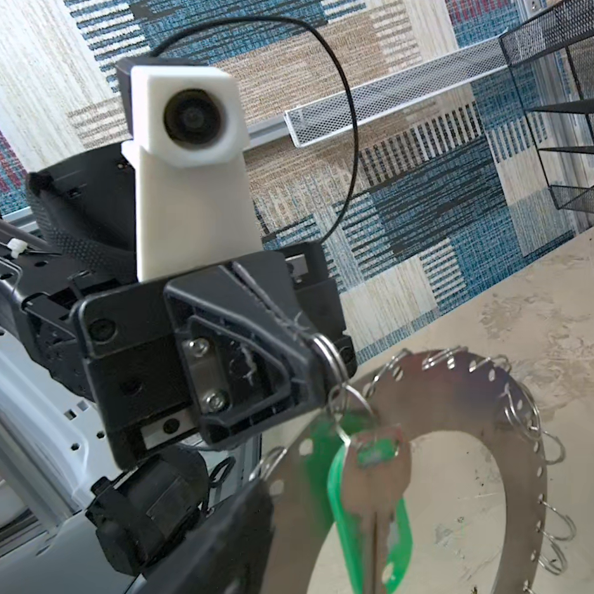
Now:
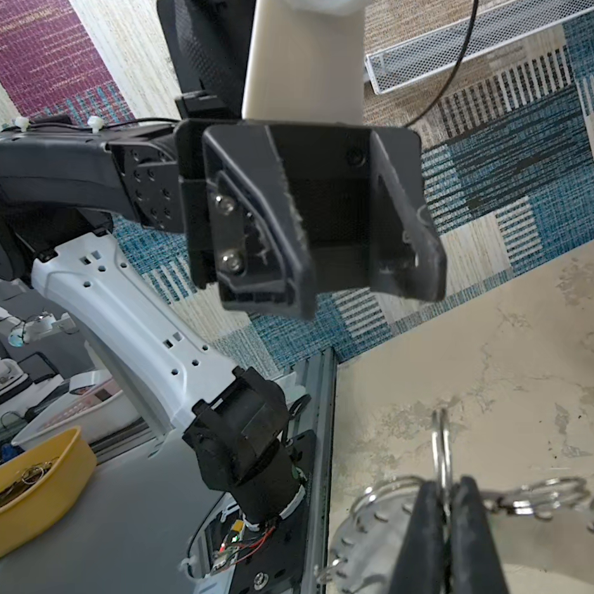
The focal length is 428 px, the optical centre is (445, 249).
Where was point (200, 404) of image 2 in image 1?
[101, 482]
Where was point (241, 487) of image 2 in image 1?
[150, 567]
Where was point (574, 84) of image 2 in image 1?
[484, 135]
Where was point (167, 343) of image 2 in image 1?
[70, 414]
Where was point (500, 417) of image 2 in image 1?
[430, 453]
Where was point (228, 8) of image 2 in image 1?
moved
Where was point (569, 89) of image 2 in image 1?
[480, 140]
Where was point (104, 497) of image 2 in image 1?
out of view
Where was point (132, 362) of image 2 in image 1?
[25, 441]
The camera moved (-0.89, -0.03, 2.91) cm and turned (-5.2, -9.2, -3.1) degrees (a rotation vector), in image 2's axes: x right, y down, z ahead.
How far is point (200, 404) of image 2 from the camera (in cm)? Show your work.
In image 1: (101, 482)
Lens distortion: small, but non-square pixels can throw off triangulation
Depth by eye ≈ 39.8 cm
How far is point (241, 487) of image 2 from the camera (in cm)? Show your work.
In image 1: (150, 567)
Lens distortion: small, but non-square pixels can throw off triangulation
Depth by eye ≈ 42.4 cm
